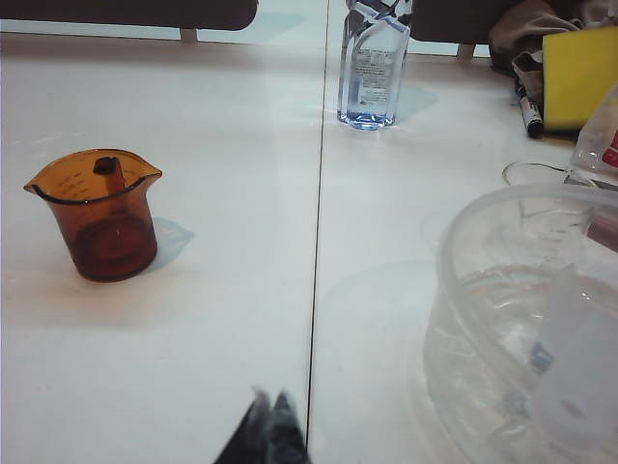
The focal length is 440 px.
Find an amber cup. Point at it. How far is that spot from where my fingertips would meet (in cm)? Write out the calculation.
Where the fingertips would meet: pixel (273, 401), depth: about 9.6 cm
Amber cup: pixel (97, 213), depth: about 23.8 cm
Ahead = object depth - fingertip depth = 23.8 - 9.6 = 14.2 cm
Right of the fingertips: about -10.8 cm
Down from the fingertips: about -4.7 cm
Total distance = sqrt(ahead^2 + right^2 + down^2) = sqrt(14.2^2 + (-10.8)^2 + (-4.7)^2) = 18.4 cm
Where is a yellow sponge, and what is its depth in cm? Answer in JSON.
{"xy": [577, 75], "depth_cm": 42.2}
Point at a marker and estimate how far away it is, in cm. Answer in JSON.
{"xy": [531, 111], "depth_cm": 45.0}
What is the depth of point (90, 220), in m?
0.240
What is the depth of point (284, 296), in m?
0.266
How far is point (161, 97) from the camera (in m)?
0.481
